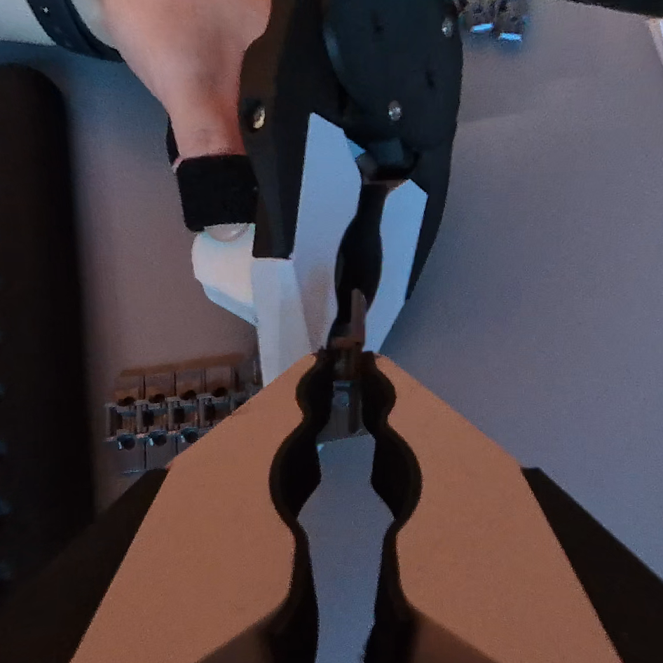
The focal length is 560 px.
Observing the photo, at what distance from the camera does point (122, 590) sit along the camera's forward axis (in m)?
0.07

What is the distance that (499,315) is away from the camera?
23.2 cm

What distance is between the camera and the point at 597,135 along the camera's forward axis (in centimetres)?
26.3

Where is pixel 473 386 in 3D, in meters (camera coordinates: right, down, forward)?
(0.057, 0.024, 0.221)

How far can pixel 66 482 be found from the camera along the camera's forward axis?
203 millimetres

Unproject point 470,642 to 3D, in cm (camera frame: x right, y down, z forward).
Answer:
(1.7, 3.7, 6.2)

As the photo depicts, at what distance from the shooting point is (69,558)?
7.7 cm

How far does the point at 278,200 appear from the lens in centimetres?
16.1

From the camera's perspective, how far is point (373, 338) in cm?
19.8

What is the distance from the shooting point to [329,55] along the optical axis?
0.17 m

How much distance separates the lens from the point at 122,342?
23.6 cm

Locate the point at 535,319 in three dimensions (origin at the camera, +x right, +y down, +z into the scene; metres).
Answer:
(0.084, -0.003, 0.230)
